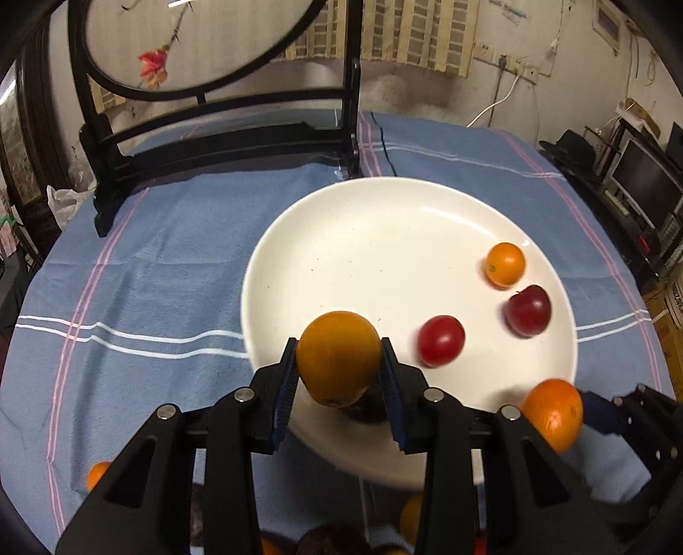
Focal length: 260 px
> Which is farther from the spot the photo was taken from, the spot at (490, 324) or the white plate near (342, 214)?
The white plate near (342, 214), by depth.
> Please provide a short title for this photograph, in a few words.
Fruit and Plate on Blue Cloth
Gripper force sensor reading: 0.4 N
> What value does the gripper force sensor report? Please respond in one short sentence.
The gripper force sensor reports 0.4 N.
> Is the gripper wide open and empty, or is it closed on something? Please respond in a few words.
Closed on an orange fruit
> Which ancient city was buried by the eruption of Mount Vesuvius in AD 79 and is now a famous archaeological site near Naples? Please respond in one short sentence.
The city was Pompeii.
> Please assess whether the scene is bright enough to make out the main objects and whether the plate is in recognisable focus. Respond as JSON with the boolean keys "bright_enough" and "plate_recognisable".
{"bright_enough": true, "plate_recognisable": true}
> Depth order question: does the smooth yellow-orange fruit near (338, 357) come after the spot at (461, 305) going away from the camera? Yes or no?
no
